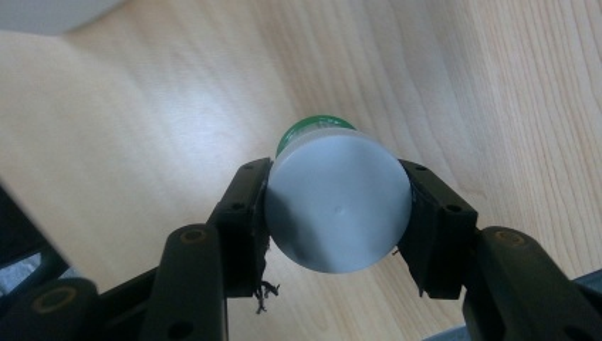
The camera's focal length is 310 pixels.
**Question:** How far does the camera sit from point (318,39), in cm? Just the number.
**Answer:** 16.3

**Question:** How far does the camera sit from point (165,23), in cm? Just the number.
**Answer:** 15.8

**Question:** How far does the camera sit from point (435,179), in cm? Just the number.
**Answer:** 8.8

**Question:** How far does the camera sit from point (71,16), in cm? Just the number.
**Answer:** 15.0

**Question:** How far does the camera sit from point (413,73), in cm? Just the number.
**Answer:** 17.0

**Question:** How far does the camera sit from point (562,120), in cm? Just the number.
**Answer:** 18.2

